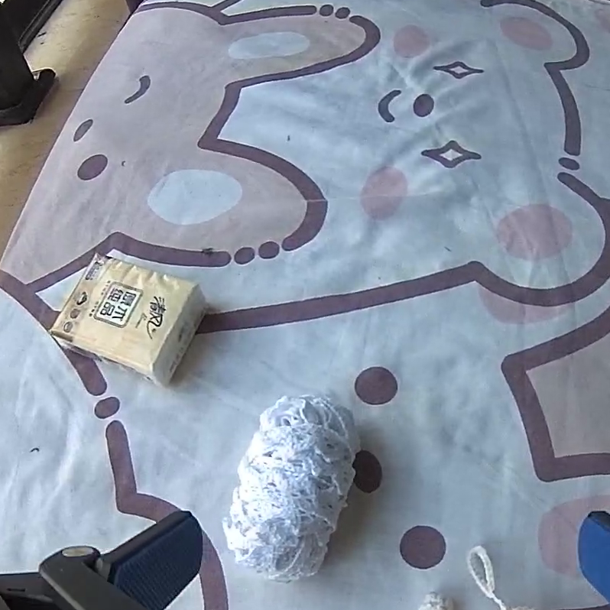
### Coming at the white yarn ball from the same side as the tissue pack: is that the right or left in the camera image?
left

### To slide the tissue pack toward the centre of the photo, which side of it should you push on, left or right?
left

